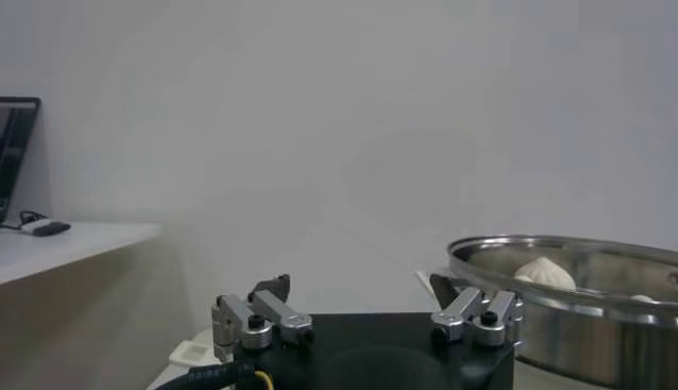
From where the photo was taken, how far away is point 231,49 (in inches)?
25.43

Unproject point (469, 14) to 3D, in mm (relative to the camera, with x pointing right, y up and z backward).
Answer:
(235, 324, -632)

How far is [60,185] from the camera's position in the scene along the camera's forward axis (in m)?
0.675

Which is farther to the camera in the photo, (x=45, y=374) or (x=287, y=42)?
(x=45, y=374)

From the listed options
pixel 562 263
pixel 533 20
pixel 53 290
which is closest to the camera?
pixel 562 263

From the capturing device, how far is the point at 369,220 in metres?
0.668

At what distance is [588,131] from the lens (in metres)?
0.644

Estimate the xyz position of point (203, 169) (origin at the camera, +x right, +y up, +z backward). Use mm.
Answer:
(-257, 47, -666)

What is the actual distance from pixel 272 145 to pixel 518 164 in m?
0.461

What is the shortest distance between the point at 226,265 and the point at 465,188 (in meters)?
0.481

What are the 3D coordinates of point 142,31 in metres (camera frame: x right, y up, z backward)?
(-0.361, 0.300, -0.646)

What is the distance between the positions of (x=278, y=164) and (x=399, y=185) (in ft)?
0.753

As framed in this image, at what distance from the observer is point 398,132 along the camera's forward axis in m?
0.652

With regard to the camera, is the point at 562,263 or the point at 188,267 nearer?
the point at 562,263

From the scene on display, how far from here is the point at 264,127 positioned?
65.7 cm

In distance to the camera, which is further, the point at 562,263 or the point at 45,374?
the point at 45,374

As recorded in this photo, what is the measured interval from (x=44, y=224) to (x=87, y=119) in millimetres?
222

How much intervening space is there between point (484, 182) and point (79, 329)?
2.795ft

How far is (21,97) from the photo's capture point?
0.657 m

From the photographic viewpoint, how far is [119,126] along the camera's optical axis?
66.3 cm

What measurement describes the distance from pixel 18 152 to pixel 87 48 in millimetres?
227

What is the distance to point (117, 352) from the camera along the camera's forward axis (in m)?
0.706

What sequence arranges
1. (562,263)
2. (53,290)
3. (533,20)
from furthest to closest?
(53,290), (533,20), (562,263)
